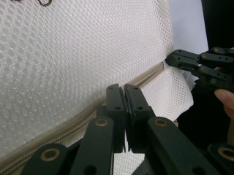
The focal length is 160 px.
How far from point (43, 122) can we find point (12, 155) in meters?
0.021

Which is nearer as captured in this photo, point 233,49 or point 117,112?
point 117,112

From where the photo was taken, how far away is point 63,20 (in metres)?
0.113

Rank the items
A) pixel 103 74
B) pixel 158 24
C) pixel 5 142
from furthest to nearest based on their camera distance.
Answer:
pixel 158 24, pixel 103 74, pixel 5 142

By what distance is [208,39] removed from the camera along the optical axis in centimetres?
40.9

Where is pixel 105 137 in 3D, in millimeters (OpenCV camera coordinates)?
(-5, 20, 62)

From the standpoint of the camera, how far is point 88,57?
5.11 inches

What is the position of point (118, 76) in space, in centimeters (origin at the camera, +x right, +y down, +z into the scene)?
(0.1, -1.1, 15.0)

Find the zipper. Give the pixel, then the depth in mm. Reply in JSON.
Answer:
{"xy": [61, 128], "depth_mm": 93}

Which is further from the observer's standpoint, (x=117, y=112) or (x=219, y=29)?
(x=219, y=29)

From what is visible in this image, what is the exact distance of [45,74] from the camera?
0.103 m

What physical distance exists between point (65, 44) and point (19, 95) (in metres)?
0.048

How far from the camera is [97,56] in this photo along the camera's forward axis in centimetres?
13.7

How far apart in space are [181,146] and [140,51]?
14.0cm

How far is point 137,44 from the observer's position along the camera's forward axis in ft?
0.588

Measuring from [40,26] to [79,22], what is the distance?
0.033m

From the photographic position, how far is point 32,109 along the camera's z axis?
3.83 inches

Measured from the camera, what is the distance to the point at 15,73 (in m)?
0.090
